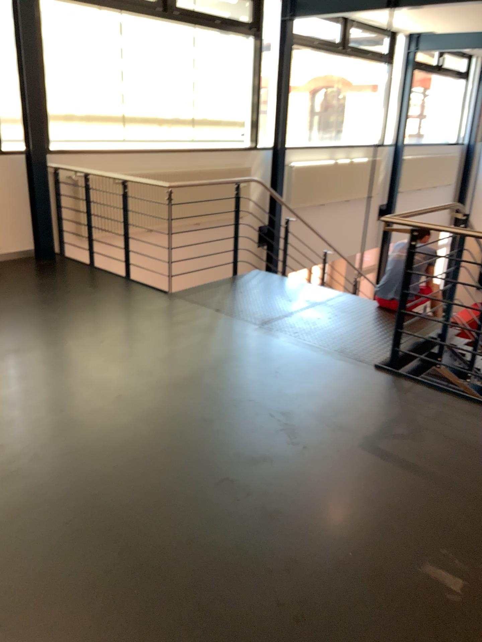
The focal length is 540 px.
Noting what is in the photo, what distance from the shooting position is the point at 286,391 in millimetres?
3254

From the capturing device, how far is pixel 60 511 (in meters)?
2.19

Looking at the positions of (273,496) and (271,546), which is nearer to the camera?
(271,546)

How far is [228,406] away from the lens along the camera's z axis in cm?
305

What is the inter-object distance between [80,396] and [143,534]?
1.20 meters

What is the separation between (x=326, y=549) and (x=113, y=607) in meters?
0.80

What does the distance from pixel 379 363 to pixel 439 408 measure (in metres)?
0.63

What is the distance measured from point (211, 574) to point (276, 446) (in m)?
0.86

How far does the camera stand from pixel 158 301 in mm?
4738

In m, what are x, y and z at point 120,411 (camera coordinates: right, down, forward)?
(-0.65, 0.53, 2.95)

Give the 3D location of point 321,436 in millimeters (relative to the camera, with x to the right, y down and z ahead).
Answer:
(421, 634, 2791)

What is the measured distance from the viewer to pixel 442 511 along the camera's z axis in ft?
7.45

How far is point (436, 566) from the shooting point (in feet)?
6.51

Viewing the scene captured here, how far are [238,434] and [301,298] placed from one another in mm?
2305

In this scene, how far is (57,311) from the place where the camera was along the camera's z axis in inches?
172

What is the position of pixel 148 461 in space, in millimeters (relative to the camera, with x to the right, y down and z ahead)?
(-431, 692, 2529)

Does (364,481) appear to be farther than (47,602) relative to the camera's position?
Yes

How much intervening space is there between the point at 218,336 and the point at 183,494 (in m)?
1.81

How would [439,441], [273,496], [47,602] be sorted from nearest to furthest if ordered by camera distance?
1. [47,602]
2. [273,496]
3. [439,441]

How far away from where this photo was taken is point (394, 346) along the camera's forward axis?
12.1 ft

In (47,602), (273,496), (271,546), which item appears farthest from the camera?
(273,496)

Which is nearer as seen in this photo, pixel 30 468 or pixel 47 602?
pixel 47 602

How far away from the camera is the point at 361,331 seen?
4.23 metres
